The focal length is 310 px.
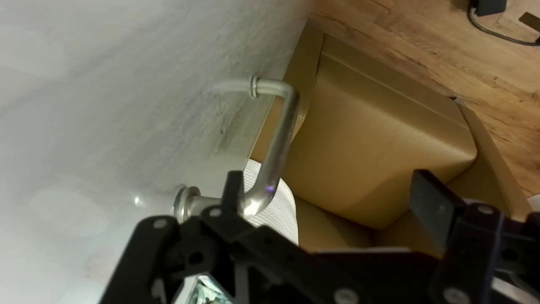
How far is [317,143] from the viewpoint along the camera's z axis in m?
1.014

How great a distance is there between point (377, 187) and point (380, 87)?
0.334 metres

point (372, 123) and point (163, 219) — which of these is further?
point (372, 123)

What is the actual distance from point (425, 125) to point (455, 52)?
1.749 feet

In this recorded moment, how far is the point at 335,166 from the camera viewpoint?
104.9cm

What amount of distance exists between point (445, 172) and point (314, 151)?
1.370 ft

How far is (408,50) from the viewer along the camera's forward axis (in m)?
1.290

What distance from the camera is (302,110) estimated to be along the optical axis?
715 mm

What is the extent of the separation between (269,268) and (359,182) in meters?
1.026

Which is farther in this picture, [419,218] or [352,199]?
[352,199]

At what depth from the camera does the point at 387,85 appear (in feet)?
3.401

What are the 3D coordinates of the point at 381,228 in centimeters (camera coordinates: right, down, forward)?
(42.3, 29.2, 119.6)

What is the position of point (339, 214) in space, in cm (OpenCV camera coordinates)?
(26.9, 24.6, 122.9)

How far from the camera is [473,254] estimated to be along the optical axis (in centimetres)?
8.7

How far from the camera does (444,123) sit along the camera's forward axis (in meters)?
1.021

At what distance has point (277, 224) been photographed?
69.9 cm

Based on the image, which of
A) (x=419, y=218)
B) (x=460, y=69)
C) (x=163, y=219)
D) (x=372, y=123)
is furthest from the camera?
(x=460, y=69)
